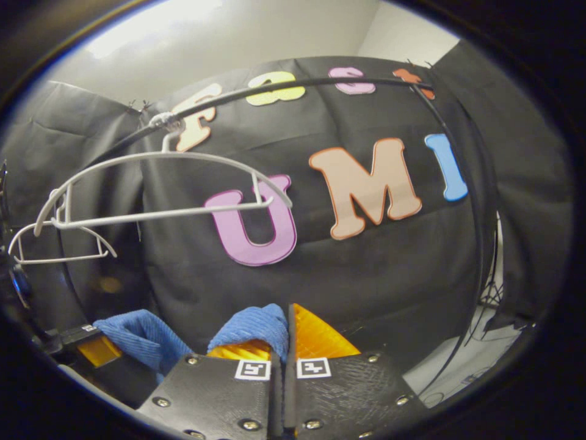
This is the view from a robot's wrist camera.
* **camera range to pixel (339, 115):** 604 mm
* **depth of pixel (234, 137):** 608 mm
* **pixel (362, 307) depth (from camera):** 546 mm
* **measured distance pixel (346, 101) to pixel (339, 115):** 105 mm
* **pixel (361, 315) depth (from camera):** 542 mm
